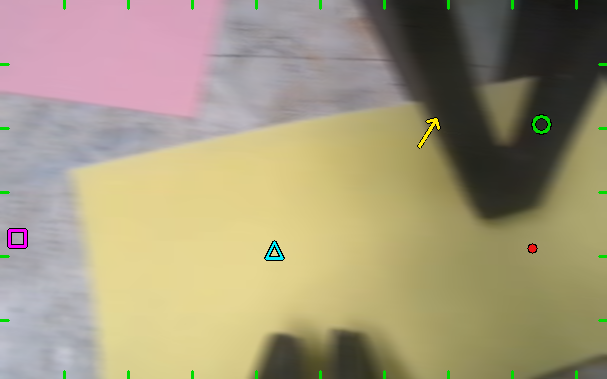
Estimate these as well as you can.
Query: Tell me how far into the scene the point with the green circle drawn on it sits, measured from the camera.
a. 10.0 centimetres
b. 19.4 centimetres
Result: a. 10.0 centimetres
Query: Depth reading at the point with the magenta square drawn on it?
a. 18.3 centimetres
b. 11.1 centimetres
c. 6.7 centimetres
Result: b. 11.1 centimetres
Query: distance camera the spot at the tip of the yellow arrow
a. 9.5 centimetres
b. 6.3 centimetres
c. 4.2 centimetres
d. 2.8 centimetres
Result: a. 9.5 centimetres
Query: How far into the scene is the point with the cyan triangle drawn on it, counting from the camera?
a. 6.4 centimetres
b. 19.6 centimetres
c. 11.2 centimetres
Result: c. 11.2 centimetres
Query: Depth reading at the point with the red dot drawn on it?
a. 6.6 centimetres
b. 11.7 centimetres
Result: b. 11.7 centimetres
